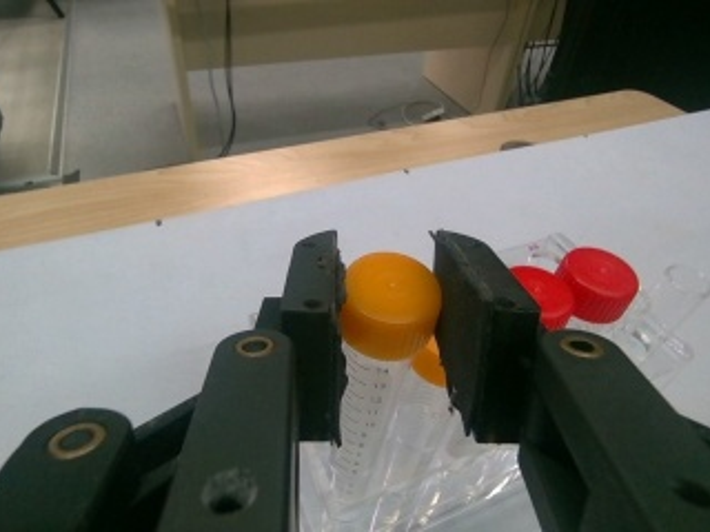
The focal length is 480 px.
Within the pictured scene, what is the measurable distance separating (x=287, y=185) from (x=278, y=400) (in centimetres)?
36.6

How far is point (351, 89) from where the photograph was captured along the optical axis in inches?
84.55

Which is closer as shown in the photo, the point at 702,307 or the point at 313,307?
the point at 313,307

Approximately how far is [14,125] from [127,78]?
1.784 feet

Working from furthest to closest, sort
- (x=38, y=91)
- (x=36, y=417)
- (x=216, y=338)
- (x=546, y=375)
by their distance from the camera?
(x=38, y=91)
(x=216, y=338)
(x=36, y=417)
(x=546, y=375)

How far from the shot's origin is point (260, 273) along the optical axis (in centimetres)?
30.5

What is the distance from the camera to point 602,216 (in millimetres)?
377

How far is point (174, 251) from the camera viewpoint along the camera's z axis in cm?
31.3

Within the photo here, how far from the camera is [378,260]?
117mm

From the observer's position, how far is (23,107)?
72.74 inches

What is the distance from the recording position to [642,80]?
1179mm

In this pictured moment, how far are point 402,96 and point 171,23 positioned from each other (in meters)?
1.10

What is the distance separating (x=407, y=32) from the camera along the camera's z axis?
153.4cm

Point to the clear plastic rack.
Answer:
[400,477]

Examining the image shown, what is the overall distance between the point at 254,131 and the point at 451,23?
2.580ft

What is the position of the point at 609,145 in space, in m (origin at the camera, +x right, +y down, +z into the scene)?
(0.240, -0.114, 0.463)

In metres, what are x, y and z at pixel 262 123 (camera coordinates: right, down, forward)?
(-0.360, -0.557, 1.862)

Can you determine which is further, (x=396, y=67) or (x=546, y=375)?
(x=396, y=67)
